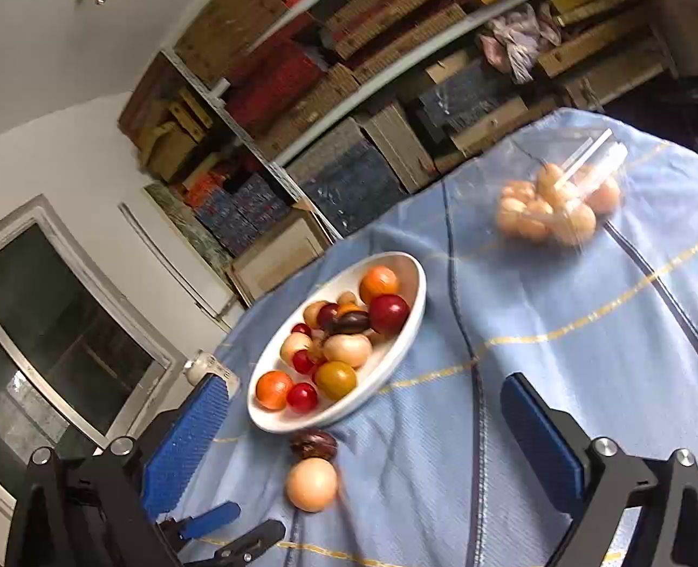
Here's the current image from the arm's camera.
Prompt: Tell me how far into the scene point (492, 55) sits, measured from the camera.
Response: 37.2 inches.

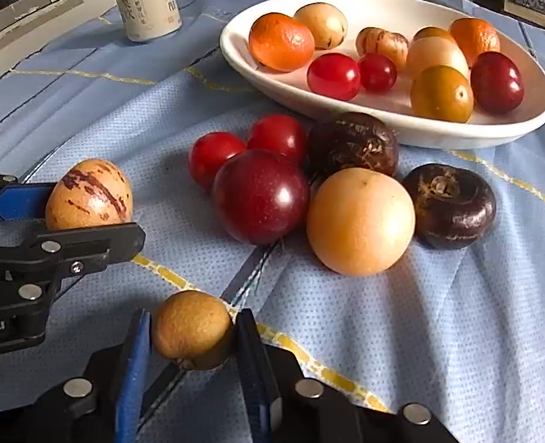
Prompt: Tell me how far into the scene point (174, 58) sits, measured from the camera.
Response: 12.1 inches.

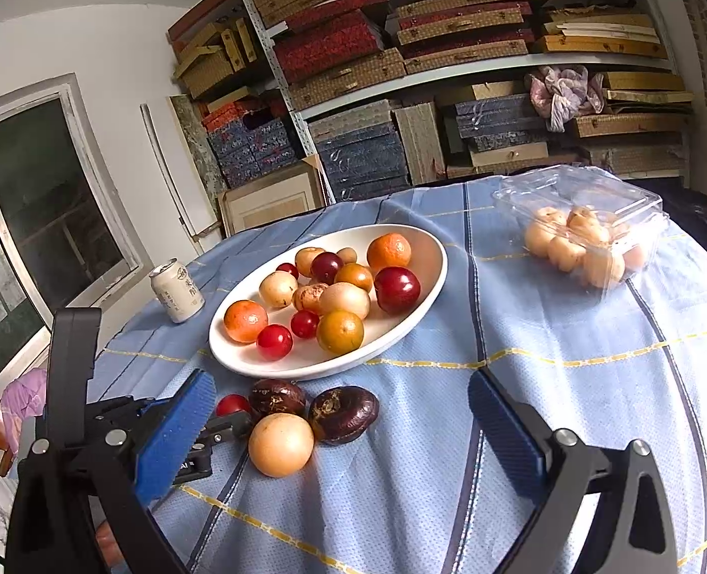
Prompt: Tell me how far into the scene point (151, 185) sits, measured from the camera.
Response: 49.8 inches.

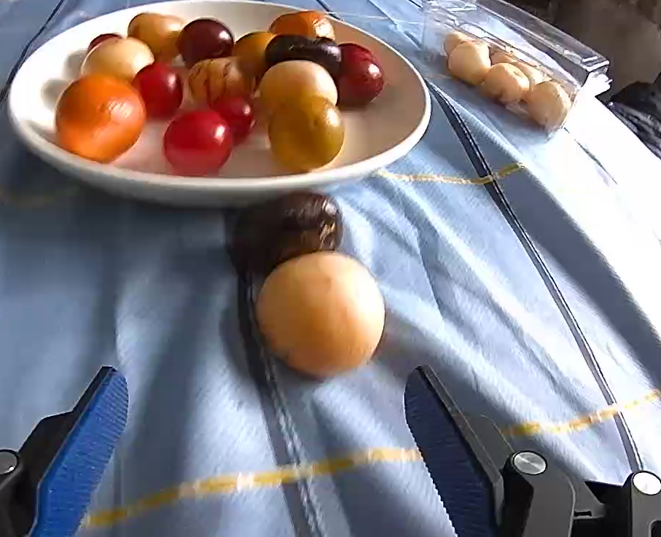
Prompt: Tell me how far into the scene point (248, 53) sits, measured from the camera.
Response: 9.7 inches.

